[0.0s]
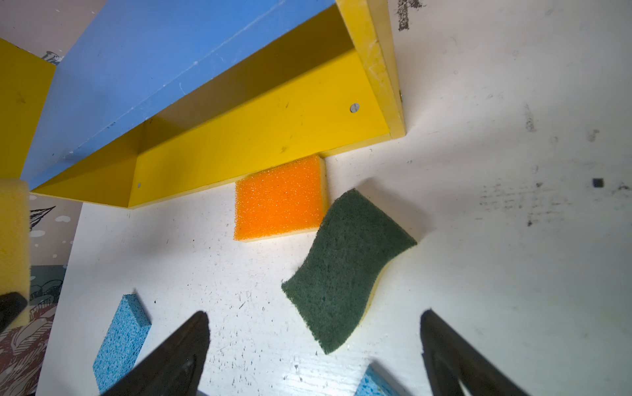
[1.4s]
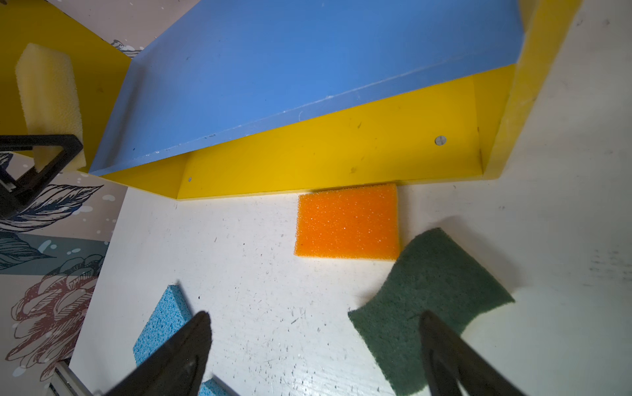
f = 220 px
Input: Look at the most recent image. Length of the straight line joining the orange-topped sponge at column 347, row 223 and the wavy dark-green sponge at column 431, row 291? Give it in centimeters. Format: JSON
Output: {"answer_cm": 9.2}
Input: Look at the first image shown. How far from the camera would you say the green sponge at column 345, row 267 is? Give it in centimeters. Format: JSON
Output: {"answer_cm": 18.2}
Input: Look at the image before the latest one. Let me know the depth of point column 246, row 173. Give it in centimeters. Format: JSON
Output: {"answer_cm": 28.3}
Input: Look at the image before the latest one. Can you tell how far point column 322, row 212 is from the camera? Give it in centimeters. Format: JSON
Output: {"answer_cm": 21.3}
